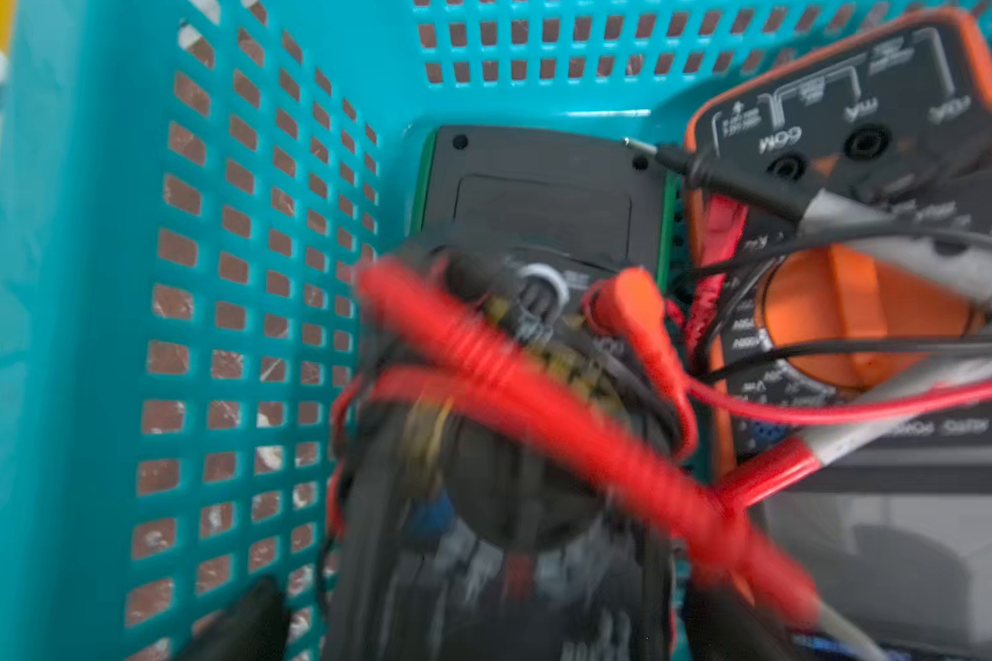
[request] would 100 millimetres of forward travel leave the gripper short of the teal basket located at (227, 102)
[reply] nope
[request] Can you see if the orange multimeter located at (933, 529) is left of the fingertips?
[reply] nope
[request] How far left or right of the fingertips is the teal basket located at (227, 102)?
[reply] left 59 millimetres
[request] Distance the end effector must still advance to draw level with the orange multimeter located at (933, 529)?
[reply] approximately 11 millimetres
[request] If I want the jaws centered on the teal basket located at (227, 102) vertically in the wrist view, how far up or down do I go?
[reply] up 90 millimetres
